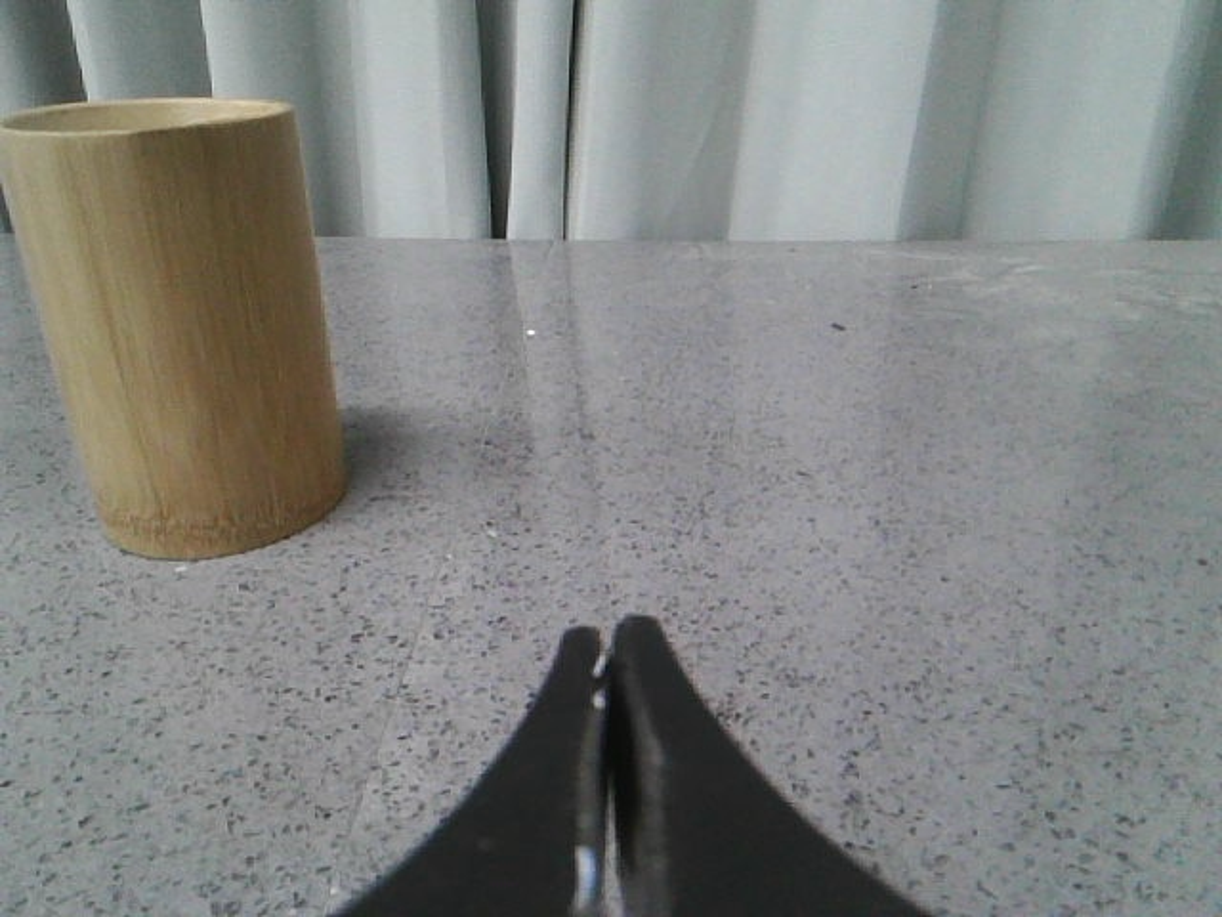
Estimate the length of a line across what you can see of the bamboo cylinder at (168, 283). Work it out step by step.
True size ≈ 14.8 cm
Endpoints: (142, 98), (207, 558)
Apparent size = √((207 - 142)² + (558 - 98)²) = 465 px
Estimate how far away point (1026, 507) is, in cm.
32.2
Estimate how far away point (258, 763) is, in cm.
21.7
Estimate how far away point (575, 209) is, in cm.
66.8
